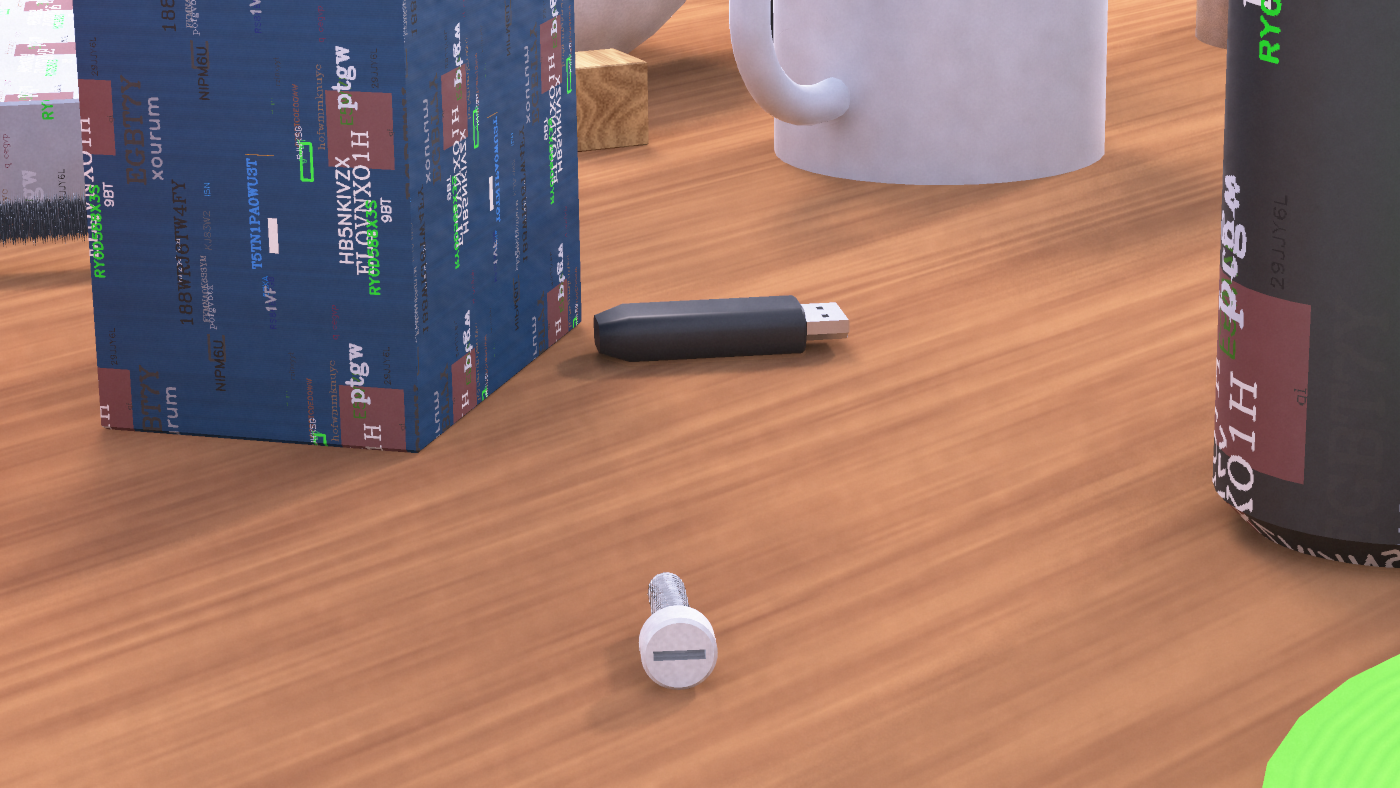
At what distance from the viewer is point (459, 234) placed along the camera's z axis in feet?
1.988

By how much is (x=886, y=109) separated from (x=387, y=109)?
247mm

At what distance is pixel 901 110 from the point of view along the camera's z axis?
0.800 meters

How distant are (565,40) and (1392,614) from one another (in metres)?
0.229

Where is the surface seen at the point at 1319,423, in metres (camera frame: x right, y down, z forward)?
(0.100, 0.005, 0.520)

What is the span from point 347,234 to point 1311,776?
0.240 meters

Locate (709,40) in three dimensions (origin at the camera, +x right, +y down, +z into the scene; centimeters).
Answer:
(0.3, -10.9, 100.2)

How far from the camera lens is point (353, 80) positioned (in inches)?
22.72

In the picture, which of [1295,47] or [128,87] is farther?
[128,87]

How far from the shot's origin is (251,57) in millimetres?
582

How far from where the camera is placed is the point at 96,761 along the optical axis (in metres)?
0.457

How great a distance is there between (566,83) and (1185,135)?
0.823 ft

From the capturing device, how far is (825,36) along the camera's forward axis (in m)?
0.806

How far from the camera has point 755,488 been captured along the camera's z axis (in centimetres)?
57.2

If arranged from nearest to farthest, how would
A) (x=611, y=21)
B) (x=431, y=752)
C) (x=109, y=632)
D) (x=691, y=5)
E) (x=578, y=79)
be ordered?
(x=431, y=752) → (x=109, y=632) → (x=578, y=79) → (x=611, y=21) → (x=691, y=5)

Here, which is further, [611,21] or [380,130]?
[611,21]

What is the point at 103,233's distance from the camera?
600mm
